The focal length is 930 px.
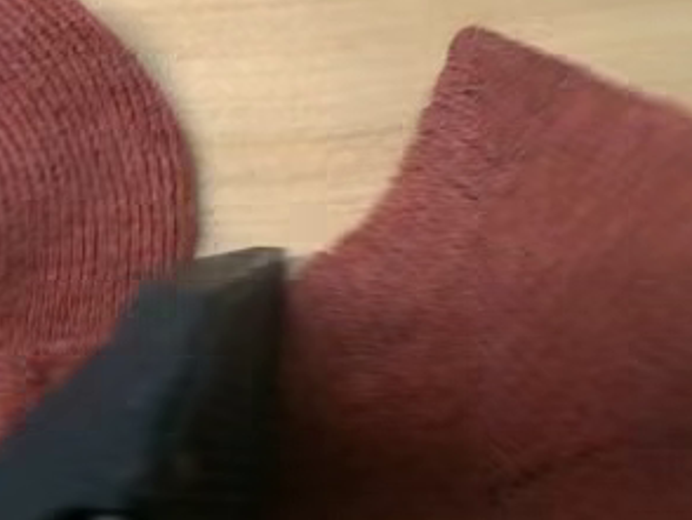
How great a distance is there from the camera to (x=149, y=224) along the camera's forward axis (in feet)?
0.364

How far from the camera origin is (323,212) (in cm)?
11.2

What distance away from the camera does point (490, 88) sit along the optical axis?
0.378 feet

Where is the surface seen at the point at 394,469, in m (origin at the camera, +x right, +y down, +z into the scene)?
(0.005, 0.021, 0.092)

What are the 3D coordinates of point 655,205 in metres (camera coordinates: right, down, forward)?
(0.035, -0.006, 0.101)

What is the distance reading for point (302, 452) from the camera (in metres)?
0.094

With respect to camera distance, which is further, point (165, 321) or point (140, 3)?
point (140, 3)

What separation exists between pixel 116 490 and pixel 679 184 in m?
0.071

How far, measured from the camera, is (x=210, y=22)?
12.6 cm

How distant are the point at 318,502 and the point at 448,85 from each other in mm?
54

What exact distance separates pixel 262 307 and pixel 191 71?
0.143 ft

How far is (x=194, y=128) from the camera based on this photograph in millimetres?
118

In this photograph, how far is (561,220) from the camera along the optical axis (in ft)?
0.331

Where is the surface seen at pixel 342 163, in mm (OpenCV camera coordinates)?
(0, -12, 115)

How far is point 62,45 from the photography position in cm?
12.0

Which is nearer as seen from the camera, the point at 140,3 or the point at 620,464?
the point at 620,464

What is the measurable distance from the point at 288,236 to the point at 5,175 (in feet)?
0.107

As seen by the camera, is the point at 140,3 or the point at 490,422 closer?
the point at 490,422

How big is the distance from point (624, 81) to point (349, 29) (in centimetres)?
3.7

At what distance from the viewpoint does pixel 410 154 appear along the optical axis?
11.2cm
